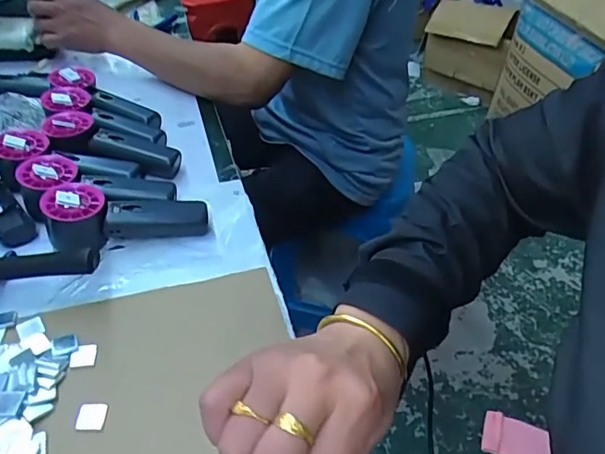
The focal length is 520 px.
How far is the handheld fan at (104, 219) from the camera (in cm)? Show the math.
Opposite edges: (44, 217), (208, 211)
True span ≈ 16.9 cm
Span in pixels = √((208 - 44)² + (217 - 211)²) = 164 px
Distance = focal length · true span / span in pixels = 520 · 16.9 / 164 = 53.6 cm
